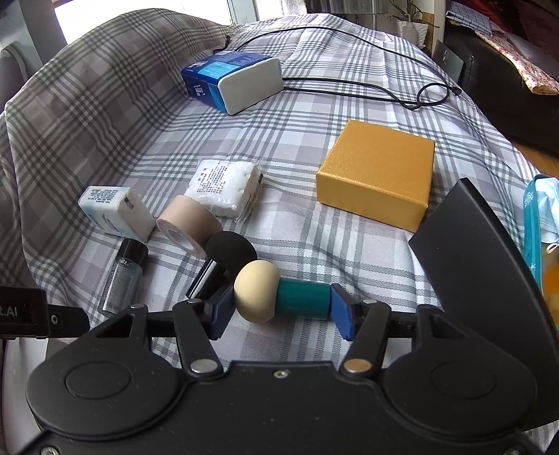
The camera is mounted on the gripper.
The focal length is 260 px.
- More than 2000 millimetres between the camera and pixel (248, 21)? Reply YES or NO.
- NO
- How far does pixel (112, 84) sit from pixel (248, 21)?
- 1179 millimetres
- I want to know how far pixel (145, 50) is from the camera.
- 317 millimetres
- How far from the camera would you say pixel (284, 230) is?
- 202 millimetres
